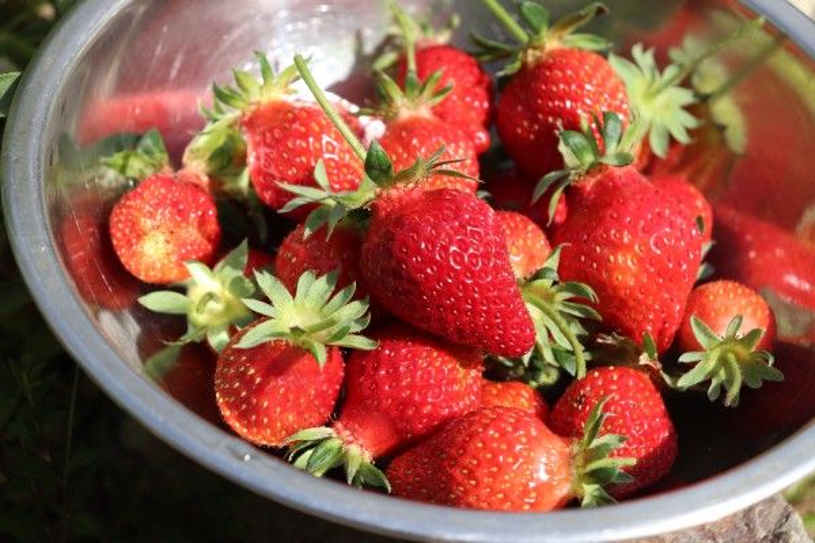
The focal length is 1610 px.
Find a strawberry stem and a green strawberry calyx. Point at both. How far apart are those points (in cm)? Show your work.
Strawberry stem: pixel (329, 109), depth ≈ 28.8 cm
Green strawberry calyx: pixel (370, 181), depth ≈ 28.4 cm
Offset across the image ≈ 1.5 cm
Depth offset = 28.8 - 28.4 = 0.4 cm
Distance = √(offset across the image² + depth offset²) = √(1.5² + 0.4²) = 1.6 cm
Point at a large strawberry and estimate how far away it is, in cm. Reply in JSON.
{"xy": [429, 251], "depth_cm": 27.6}
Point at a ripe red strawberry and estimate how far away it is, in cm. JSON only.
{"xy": [504, 464], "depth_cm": 26.9}
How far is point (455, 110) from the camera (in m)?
0.337
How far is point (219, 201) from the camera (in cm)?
33.0
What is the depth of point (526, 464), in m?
0.269
